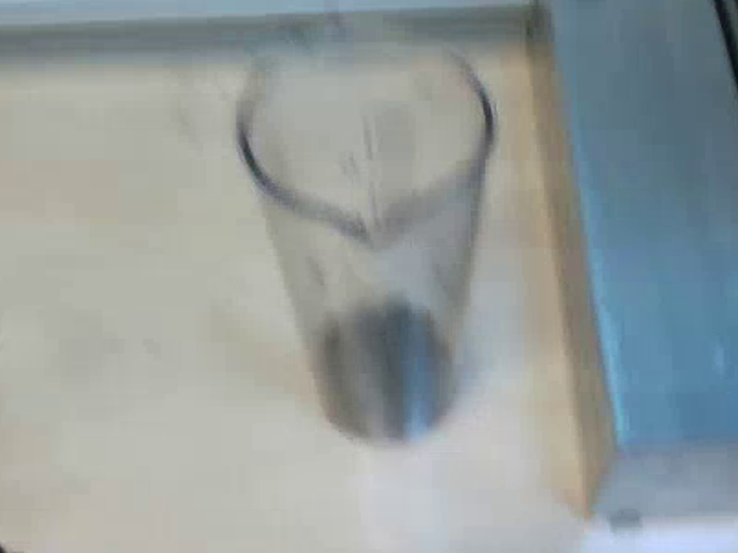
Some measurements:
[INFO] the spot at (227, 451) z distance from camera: 30.8 cm
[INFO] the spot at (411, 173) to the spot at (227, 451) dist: 9.4 cm
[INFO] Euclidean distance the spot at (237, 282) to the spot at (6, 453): 8.1 cm
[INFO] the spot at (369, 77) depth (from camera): 25.3 cm
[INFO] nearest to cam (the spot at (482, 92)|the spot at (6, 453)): the spot at (482, 92)
